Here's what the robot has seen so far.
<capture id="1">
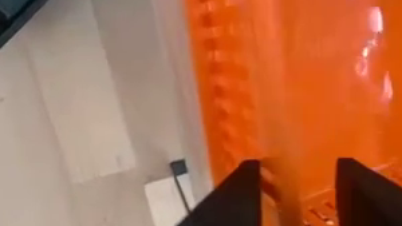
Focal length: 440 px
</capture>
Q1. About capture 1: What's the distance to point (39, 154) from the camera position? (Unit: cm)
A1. about 32.6 centimeters

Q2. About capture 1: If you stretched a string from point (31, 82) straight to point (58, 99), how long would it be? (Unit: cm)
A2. about 2.1 centimeters

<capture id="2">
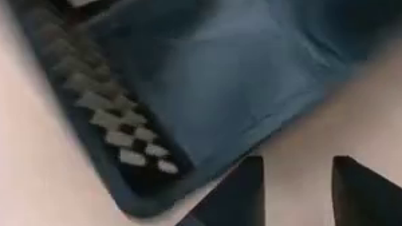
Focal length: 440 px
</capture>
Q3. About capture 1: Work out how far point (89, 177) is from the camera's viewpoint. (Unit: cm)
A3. about 33.5 centimeters

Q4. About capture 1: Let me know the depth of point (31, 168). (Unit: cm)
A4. about 32.7 centimeters

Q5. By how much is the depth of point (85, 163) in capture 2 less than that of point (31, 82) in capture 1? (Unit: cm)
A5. 14.0 centimeters

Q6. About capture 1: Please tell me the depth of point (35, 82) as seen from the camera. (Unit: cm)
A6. about 31.9 centimeters

